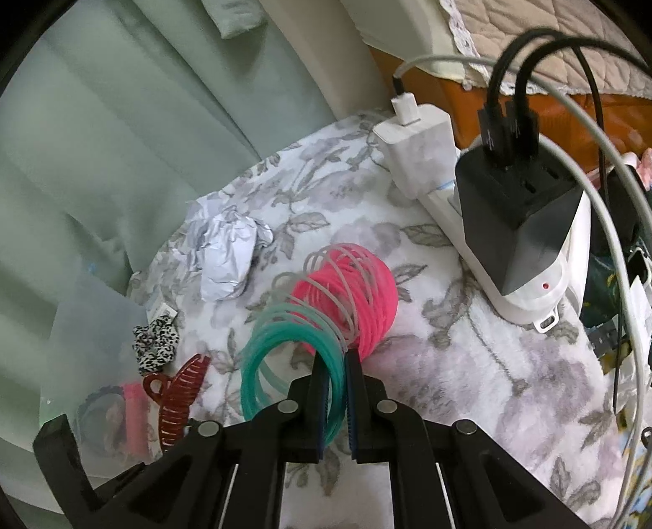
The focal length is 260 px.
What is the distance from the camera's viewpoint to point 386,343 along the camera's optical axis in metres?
0.152

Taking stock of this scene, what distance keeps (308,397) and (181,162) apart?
37.9 centimetres

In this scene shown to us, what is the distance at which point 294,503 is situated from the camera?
0.115m

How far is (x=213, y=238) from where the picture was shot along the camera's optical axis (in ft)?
0.716

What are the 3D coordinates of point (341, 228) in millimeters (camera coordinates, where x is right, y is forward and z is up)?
(13, 225, 32)

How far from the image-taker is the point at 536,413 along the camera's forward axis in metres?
0.084

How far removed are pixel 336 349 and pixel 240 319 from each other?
152mm

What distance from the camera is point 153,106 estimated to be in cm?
23.0

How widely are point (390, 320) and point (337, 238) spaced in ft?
0.325

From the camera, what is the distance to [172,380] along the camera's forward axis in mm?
194

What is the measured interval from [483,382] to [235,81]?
391 millimetres

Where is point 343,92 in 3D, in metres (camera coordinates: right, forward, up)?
(0.024, 0.315, 0.253)

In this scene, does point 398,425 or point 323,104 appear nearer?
point 398,425

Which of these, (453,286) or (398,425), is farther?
(453,286)

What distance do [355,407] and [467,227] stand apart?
9.3 cm

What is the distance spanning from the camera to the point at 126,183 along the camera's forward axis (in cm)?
31.8

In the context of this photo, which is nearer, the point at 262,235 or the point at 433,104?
the point at 433,104

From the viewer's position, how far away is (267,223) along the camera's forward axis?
290 millimetres

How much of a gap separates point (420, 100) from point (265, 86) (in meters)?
0.204

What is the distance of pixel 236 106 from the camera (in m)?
0.284

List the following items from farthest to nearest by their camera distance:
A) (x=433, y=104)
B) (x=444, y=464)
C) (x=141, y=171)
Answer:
(x=141, y=171) > (x=433, y=104) > (x=444, y=464)

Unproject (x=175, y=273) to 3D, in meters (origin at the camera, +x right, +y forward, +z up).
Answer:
(-0.247, 0.371, -0.010)

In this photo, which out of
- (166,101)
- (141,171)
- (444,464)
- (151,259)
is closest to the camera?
(444,464)
